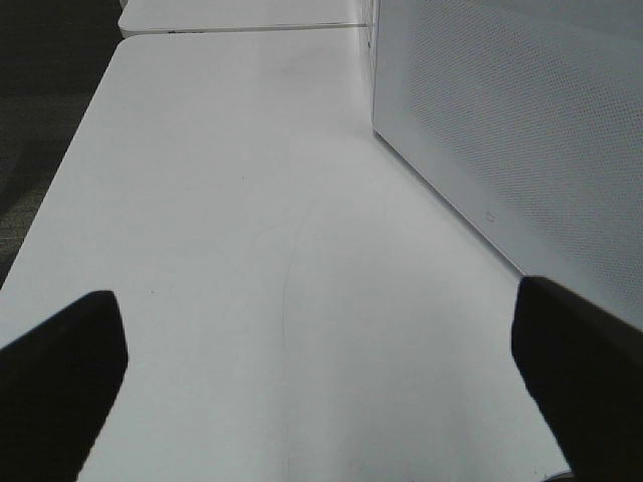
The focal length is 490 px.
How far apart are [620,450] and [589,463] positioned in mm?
12

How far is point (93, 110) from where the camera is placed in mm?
619

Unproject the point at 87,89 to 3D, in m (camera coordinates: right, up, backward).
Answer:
(-0.988, 0.551, -2.134)

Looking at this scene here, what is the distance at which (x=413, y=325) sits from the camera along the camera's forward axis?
402 millimetres

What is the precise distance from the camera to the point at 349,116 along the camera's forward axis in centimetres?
58.2

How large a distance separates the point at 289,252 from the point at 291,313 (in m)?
0.064

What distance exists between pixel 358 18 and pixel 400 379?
541 mm

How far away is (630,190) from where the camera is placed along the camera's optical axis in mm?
291

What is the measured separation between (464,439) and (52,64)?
249.2 cm

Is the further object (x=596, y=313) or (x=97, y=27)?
(x=97, y=27)

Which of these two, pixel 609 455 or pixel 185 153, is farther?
pixel 185 153

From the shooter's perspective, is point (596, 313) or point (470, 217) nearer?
point (596, 313)

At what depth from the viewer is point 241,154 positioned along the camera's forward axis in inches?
21.67

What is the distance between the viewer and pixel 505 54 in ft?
1.101

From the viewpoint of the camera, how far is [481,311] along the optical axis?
40.7cm

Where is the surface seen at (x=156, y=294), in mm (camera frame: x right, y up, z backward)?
(-143, -66, -436)

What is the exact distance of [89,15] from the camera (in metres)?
2.577

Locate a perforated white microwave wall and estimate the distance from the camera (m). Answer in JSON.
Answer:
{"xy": [522, 121], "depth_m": 0.346}
